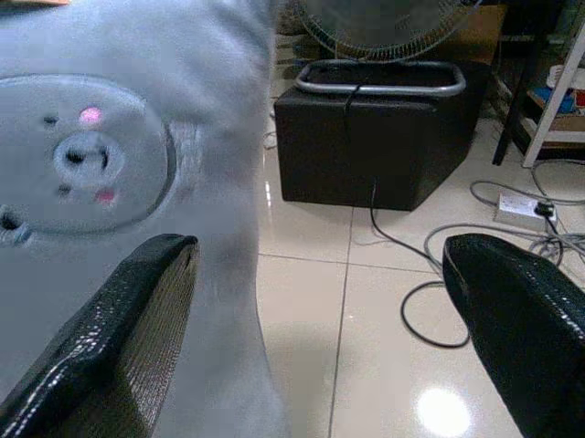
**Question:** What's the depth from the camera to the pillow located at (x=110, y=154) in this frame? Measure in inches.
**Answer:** It's roughly 6.5 inches from the lens.

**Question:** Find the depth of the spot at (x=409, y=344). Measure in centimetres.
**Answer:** 73.3 centimetres, roughly.

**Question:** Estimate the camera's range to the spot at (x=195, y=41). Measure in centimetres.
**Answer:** Somewhere near 17.8 centimetres.

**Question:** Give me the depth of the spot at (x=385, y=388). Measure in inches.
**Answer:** Roughly 26.5 inches.

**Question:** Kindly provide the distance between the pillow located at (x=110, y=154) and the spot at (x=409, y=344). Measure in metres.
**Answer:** Looks like 0.708 metres.

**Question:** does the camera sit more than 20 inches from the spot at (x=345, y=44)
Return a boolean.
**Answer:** True

